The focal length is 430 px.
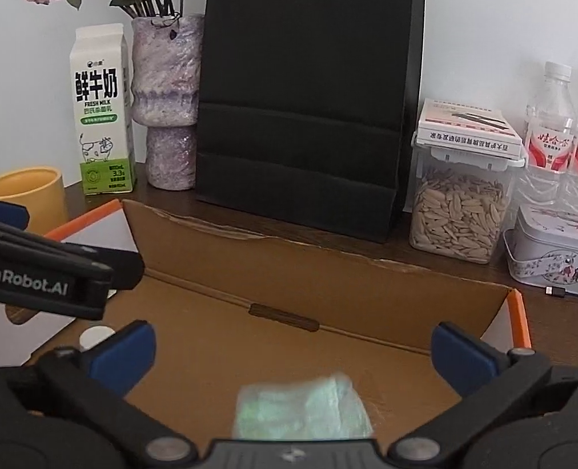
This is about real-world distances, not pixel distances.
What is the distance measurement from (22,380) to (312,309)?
0.857 feet

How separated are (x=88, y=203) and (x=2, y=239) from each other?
1.475 feet

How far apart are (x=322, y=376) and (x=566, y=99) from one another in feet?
1.321

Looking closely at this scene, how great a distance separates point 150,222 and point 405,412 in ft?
0.828

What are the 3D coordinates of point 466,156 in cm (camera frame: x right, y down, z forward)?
(16.8, -7.4, 37.2)

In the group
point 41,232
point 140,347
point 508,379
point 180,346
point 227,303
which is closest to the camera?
point 508,379

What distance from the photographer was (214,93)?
49.2 centimetres

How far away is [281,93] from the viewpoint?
457 millimetres

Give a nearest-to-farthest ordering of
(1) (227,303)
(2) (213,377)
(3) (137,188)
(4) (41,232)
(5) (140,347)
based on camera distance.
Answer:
1. (5) (140,347)
2. (2) (213,377)
3. (1) (227,303)
4. (4) (41,232)
5. (3) (137,188)

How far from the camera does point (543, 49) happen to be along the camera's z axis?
15.90 inches

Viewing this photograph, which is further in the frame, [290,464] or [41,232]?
[41,232]

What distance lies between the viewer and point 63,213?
15.91 inches

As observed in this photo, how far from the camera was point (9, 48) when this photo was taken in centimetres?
78.8

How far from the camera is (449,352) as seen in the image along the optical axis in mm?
116

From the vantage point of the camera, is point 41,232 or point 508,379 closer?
point 508,379

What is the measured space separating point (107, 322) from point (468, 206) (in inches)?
13.98

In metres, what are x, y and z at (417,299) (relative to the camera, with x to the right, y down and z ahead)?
(0.089, 0.045, 0.285)

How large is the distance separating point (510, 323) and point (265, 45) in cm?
37.7

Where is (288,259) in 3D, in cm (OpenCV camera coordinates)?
(-0.1, 1.9, 31.3)

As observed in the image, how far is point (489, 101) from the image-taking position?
18.09 inches

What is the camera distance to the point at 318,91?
0.436m

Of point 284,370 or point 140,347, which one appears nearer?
point 140,347

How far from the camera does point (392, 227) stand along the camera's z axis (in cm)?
47.3
